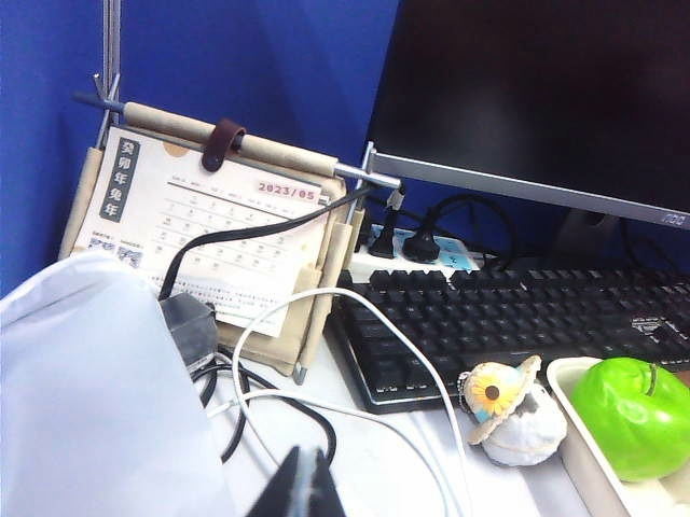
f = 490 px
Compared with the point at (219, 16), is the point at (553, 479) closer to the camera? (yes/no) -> yes
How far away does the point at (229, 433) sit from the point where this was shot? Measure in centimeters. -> 30.1
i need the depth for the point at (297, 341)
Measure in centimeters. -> 35.2
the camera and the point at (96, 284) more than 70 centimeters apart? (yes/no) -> no
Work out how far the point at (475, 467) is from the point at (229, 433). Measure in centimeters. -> 16.3
